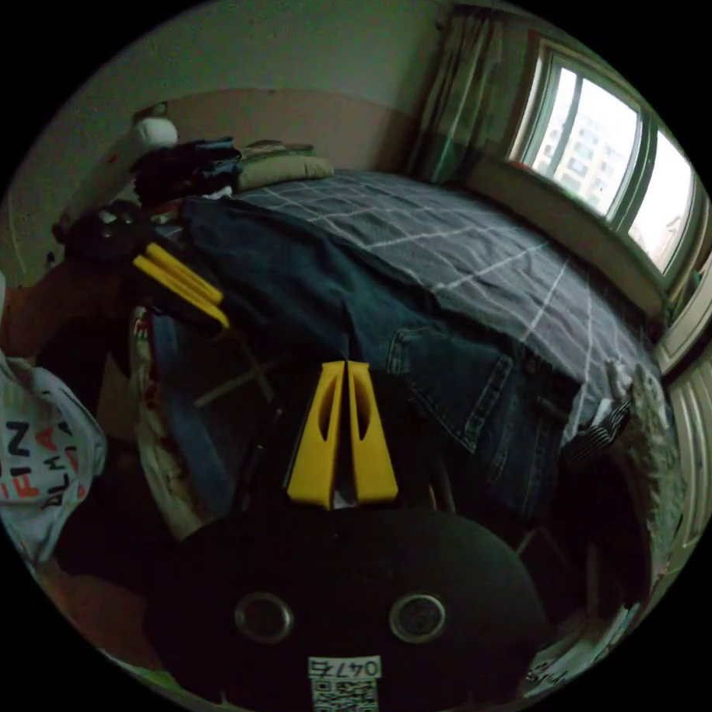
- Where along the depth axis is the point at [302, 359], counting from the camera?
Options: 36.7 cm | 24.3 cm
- 36.7 cm
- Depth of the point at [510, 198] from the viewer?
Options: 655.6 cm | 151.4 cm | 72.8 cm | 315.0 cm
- 151.4 cm
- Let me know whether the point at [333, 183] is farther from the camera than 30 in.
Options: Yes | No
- Yes
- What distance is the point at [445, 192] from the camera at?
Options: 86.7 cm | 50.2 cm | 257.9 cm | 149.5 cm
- 149.5 cm
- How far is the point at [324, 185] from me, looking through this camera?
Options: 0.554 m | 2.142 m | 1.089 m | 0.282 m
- 1.089 m
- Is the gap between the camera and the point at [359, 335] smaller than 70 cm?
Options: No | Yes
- Yes
